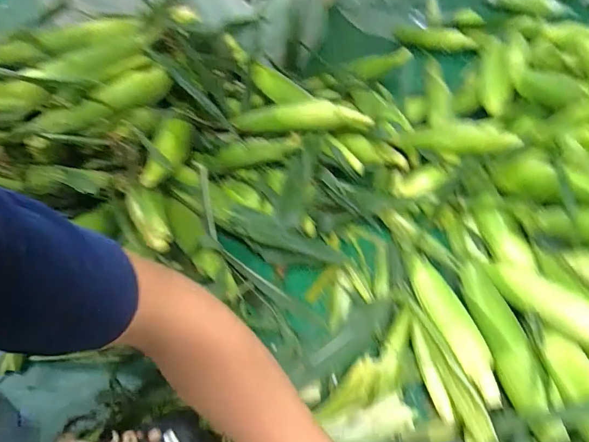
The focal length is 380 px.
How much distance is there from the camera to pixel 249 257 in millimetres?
667

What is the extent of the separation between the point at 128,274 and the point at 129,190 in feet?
1.32

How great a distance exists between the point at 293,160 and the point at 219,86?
221mm

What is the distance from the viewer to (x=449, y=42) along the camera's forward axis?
0.93 metres

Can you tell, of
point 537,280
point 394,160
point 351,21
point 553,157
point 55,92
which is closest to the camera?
point 537,280

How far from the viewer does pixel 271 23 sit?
76.1cm

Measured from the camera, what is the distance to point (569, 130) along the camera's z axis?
1.917ft

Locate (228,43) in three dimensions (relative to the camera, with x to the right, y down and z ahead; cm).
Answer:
(-12.3, -33.8, 74.6)

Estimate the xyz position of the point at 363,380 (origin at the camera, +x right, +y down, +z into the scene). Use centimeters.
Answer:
(8.7, 20.0, 46.9)

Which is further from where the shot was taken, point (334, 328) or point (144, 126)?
point (144, 126)

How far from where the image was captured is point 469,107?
823mm

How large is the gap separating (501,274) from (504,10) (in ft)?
2.66

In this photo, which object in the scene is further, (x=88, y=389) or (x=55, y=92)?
(x=55, y=92)

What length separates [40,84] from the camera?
61.1 centimetres

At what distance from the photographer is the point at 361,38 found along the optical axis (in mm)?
1131

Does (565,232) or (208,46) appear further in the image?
(208,46)

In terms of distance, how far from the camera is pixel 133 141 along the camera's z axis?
58.7 centimetres

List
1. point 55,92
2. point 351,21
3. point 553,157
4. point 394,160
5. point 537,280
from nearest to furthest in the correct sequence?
point 537,280 < point 553,157 < point 55,92 < point 394,160 < point 351,21

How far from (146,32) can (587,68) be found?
90.6 centimetres

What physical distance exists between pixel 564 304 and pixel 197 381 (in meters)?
0.46

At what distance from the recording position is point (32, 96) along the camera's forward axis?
61.3cm

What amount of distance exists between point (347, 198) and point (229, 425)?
465 millimetres

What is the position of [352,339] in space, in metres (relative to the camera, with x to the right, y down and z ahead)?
(0.080, 0.163, 0.516)
